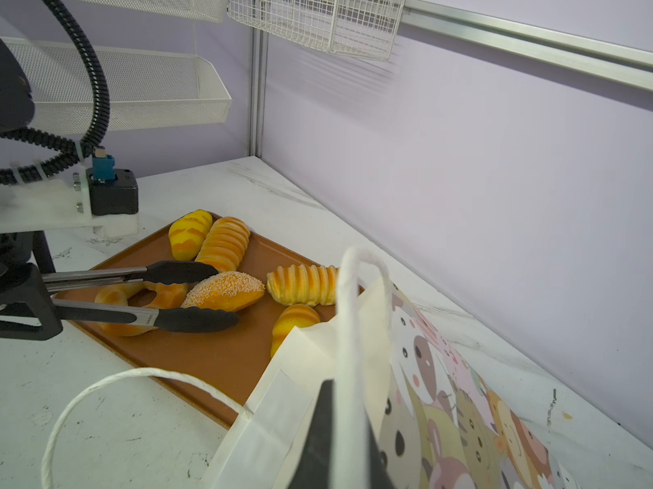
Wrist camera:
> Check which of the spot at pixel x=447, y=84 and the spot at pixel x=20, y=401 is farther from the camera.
The spot at pixel x=447, y=84
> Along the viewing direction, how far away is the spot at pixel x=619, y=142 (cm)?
32 cm
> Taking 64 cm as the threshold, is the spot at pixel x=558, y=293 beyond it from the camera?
No
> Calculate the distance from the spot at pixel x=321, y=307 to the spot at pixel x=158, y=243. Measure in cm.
30 cm
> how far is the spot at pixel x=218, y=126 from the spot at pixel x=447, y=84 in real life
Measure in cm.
58 cm
